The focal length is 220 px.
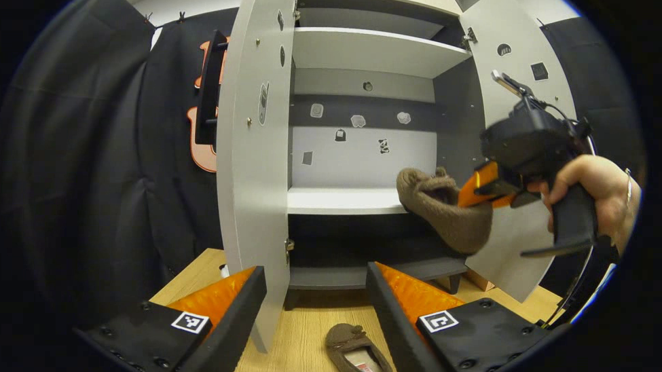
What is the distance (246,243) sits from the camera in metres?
0.205

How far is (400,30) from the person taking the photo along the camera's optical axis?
23.20 inches

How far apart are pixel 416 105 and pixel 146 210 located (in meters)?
1.302

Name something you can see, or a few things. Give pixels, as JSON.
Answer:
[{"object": "wood floor", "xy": [303, 357]}]

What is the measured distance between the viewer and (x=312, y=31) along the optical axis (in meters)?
0.409

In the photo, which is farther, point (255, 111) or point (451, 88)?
point (451, 88)

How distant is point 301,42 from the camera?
18.27 inches

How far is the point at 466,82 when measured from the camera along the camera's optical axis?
1.586 ft

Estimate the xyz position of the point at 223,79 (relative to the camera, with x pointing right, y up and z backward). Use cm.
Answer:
(-9.3, 10.5, -15.1)

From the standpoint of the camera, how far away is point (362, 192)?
2.135 feet

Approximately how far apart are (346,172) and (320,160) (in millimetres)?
99

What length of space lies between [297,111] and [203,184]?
21.52 inches

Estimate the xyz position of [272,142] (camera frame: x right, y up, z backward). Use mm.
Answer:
(-85, 72, -302)

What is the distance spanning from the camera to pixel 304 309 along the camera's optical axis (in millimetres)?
509

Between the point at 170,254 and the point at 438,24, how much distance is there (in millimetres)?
1703

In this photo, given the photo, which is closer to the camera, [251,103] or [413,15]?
[251,103]

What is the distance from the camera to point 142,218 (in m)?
0.744

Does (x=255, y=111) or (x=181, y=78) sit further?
(x=181, y=78)
